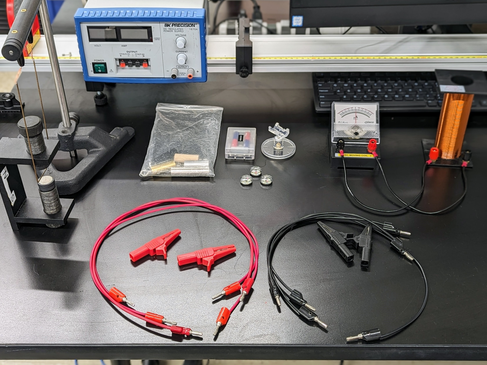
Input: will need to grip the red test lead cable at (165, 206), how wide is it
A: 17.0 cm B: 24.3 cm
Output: B
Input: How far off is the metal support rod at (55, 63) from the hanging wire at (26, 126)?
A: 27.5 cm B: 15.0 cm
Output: B
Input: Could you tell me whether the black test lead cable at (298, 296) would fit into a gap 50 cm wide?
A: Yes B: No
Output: A
